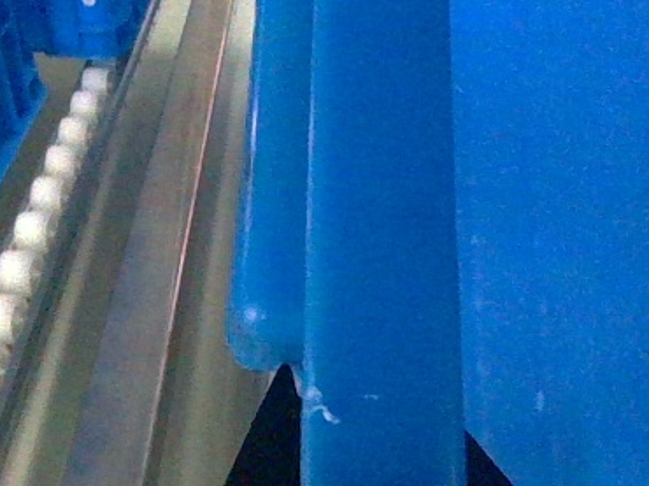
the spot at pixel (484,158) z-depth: 25 cm
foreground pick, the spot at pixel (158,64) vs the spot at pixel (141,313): the spot at pixel (141,313)
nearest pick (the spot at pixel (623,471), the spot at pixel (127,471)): the spot at pixel (623,471)
